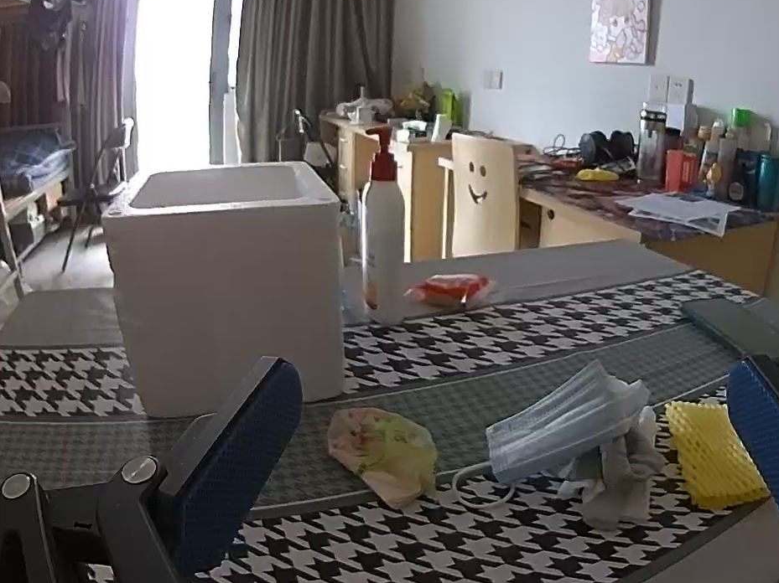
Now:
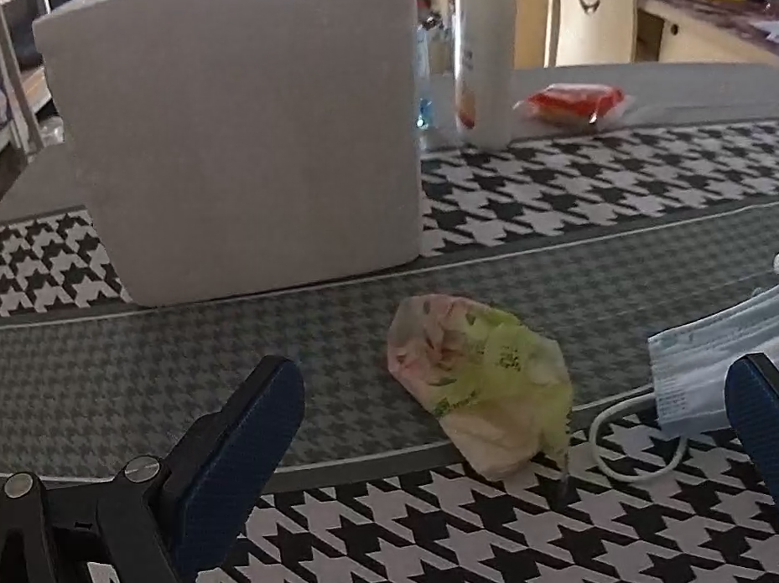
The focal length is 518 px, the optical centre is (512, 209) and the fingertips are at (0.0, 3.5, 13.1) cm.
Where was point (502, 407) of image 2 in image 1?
[395, 463]
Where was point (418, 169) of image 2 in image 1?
[341, 336]
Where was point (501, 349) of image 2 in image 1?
[394, 432]
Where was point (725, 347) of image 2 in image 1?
[529, 427]
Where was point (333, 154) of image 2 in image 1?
[290, 323]
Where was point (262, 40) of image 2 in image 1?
[248, 252]
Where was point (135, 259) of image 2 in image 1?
[156, 379]
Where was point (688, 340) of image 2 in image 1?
[509, 426]
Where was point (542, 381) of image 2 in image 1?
[418, 446]
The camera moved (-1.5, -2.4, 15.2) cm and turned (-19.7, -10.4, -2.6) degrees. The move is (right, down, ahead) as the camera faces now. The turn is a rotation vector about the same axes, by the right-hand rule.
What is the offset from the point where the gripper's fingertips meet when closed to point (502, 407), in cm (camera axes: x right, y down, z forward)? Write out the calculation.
Match in image 1: (395, 463)
Lens distortion: too large to triangulate
Depth by eye: about 17.4 cm
Right of the camera: about -0.4 cm
Down from the camera: about 7.0 cm
Offset = (right, down, depth) - fingertips = (-0.4, 7.0, 17.4) - (0.0, 3.5, 13.1) = (-0.4, 3.5, 4.3) cm
Would closing now pinch that exact spot? no
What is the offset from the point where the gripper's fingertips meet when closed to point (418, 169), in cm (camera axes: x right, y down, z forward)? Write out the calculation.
Match in image 1: (341, 336)
Lens distortion: too large to triangulate
Depth by eye: about 24.2 cm
Right of the camera = (x - centre x) * depth / focal length = (418 - 512) * 24.2 / 518 = -4.4 cm
Down from the camera = (y - centre y) * depth / focal length = (169 - 209) * 24.2 / 518 = -1.9 cm
Offset = (right, down, depth) - fingertips = (-4.4, -1.9, 24.2) - (0.0, 3.5, 13.1) = (-4.4, -5.4, 11.1) cm
Would closing now pinch that exact spot? no
